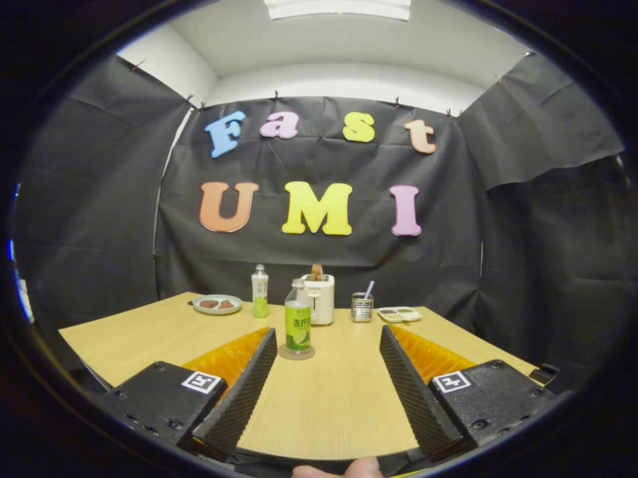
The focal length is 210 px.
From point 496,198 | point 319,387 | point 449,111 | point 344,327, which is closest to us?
point 319,387

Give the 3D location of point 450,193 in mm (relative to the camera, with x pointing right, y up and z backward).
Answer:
(685, 279, -942)

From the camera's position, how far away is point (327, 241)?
3.208 ft

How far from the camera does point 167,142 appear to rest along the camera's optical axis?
95.9 cm

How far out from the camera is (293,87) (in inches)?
43.32

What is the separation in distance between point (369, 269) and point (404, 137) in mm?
845

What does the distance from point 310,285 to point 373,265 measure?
420 mm

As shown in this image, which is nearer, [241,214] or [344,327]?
[344,327]

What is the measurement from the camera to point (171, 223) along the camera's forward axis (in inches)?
38.56

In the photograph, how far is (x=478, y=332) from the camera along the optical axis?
80.7 cm

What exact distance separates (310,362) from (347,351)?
0.344 feet

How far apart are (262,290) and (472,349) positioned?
67.0cm

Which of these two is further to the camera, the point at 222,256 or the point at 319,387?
the point at 222,256

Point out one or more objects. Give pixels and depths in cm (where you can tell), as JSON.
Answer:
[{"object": "table", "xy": [165, 331], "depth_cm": 43.3}, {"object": "matt coaster", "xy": [297, 354], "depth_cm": 42.2}, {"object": "wall", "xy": [100, 200]}, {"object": "cup", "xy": [361, 306], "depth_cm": 68.0}, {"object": "bottle", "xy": [297, 322], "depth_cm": 44.1}]

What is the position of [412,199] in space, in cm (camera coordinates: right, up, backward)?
(45.6, 22.6, -96.8)

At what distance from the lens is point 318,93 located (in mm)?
1080

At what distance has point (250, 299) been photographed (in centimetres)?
95.5

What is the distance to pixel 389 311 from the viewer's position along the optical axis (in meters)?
0.714
